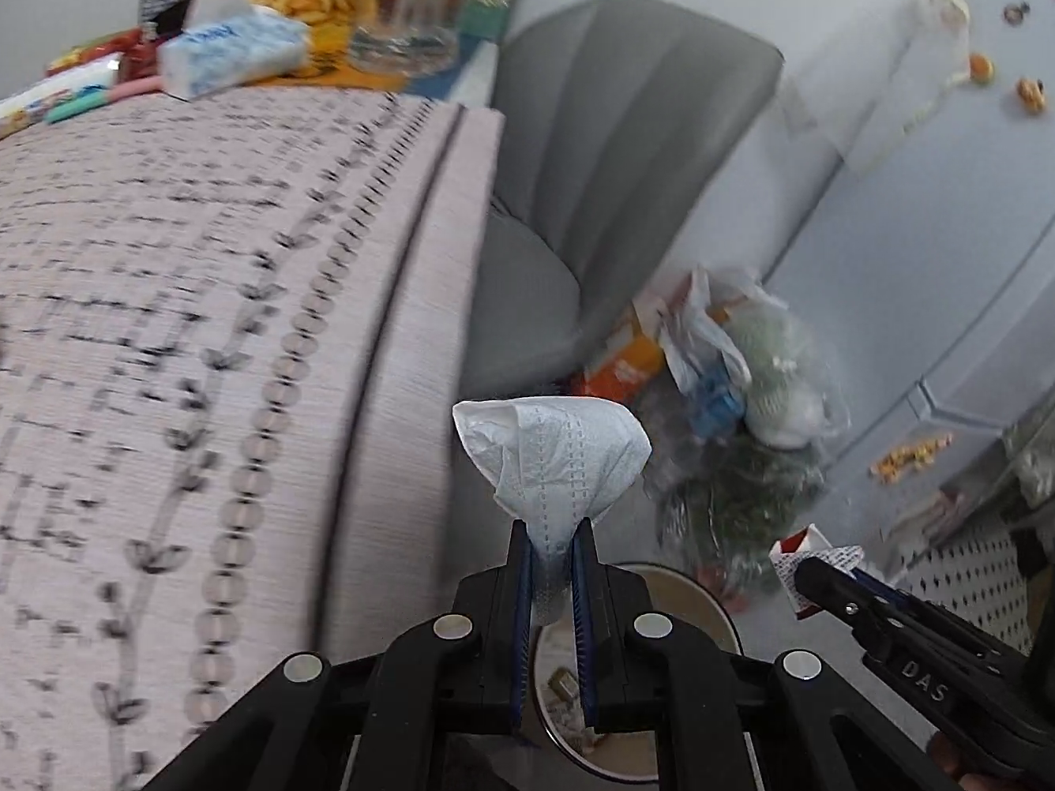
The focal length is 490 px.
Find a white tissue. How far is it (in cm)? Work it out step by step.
Location: (557, 459)
Endpoints: (507, 512), (649, 455)
Apparent size = √((649 - 507)² + (512 - 455)²) = 153 px
True size ≈ 4.2 cm
Distance from the camera = focal length × true size / apparent size = 490 × 4.2 / 153 = 13.5 cm
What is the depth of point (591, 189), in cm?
70.0
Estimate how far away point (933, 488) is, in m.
0.93
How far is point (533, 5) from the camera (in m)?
0.61
